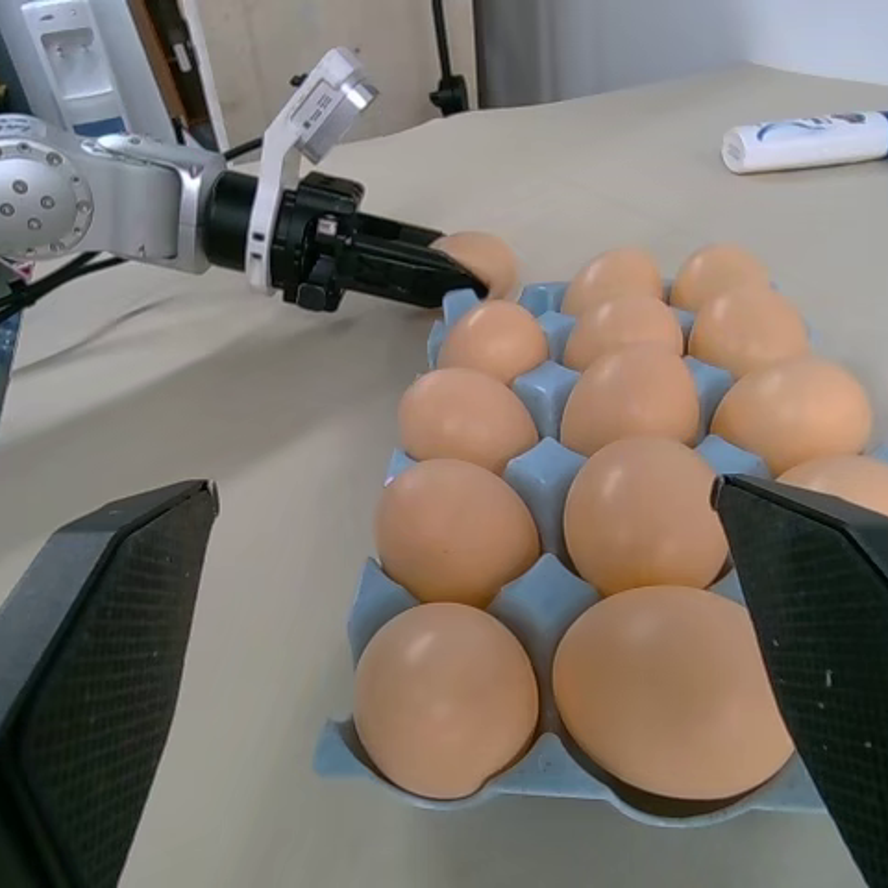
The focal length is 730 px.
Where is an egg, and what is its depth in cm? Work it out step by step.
Location: (661, 689)
Opposite edges: (628, 590), (700, 800)
Size in the image = sqrt((700 - 628)**2 + (800 - 590)**2) = 222 px
Real size ~ 4.4 cm
Depth = focal length * real size / size in the image = 730 * 4.4 / 222 = 14.5 cm
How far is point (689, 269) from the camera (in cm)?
31.5
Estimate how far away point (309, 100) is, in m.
0.33
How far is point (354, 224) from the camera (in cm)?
35.2
